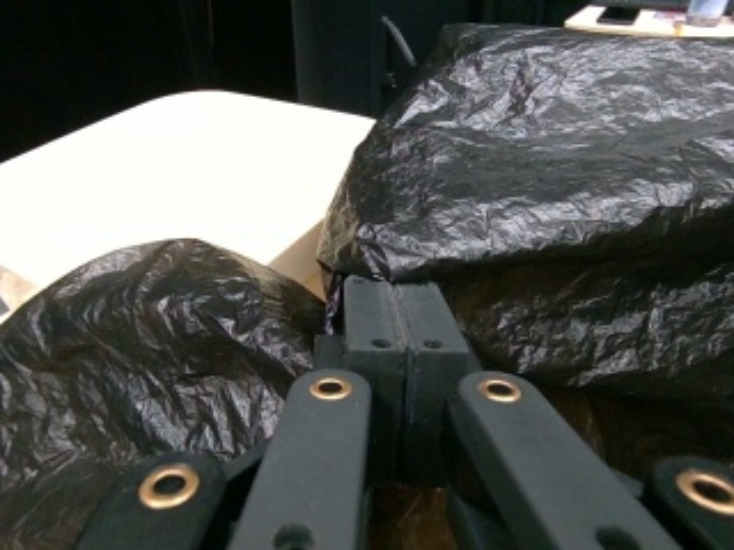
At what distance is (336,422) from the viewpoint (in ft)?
0.21

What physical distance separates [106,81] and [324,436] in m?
1.52

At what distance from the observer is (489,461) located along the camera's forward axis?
0.06 meters

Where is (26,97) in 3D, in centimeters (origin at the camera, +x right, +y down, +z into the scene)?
(-83.2, -43.4, 116.9)

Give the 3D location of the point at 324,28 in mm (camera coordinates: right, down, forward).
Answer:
(-115, -663, 1330)

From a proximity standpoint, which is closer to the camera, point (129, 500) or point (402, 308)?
point (129, 500)

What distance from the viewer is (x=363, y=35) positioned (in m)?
1.38

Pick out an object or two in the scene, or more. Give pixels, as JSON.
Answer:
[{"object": "bin", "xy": [157, 173]}, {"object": "black plastic bag", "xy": [602, 173]}]

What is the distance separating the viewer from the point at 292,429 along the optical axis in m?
0.06

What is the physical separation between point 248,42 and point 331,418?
153.4cm

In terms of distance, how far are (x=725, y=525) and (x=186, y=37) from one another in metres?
1.60

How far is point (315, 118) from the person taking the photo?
0.909 feet

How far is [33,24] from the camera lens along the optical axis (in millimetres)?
1117

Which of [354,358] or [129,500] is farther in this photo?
[354,358]

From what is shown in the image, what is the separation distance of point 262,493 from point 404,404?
34mm

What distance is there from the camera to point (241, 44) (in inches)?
55.47

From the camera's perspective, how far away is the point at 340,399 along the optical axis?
0.07m

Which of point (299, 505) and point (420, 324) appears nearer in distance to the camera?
point (299, 505)
